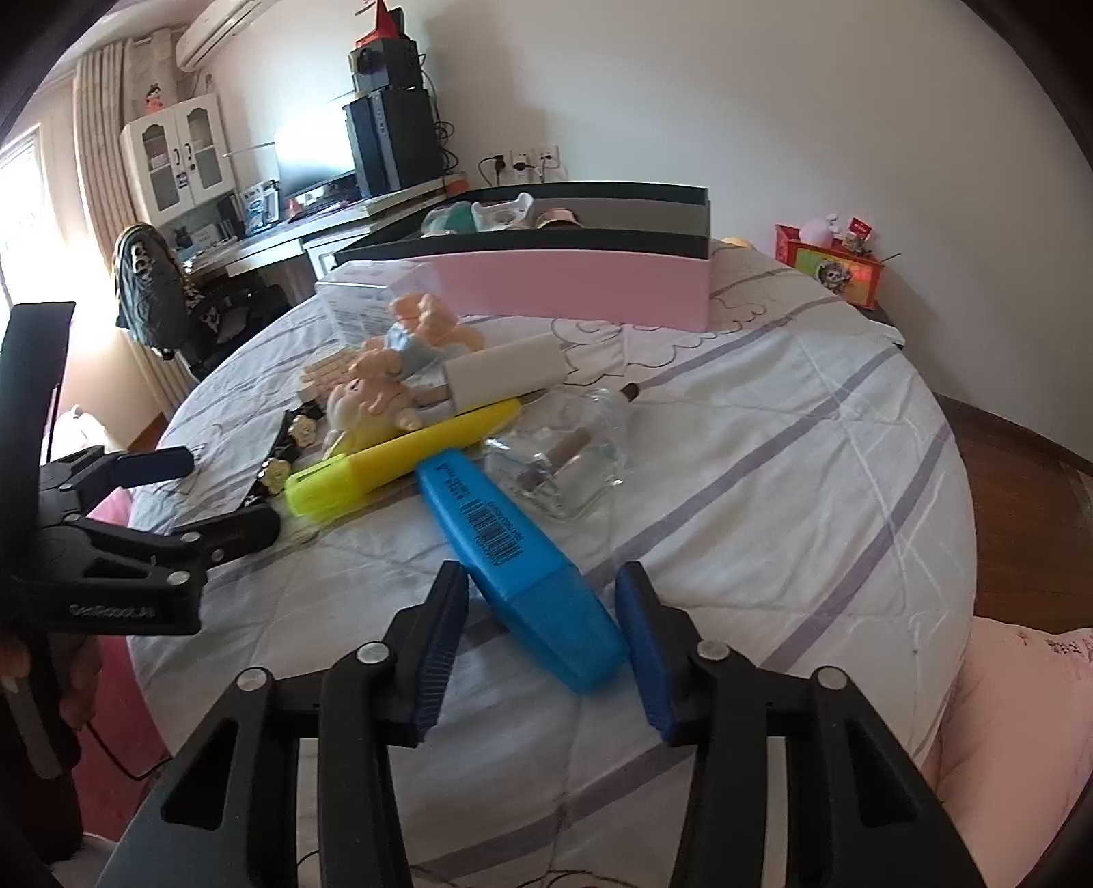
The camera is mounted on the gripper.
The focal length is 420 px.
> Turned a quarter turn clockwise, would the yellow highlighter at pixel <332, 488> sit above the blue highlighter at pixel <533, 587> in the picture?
yes
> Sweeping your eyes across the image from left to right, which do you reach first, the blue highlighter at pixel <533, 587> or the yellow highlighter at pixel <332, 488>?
the yellow highlighter
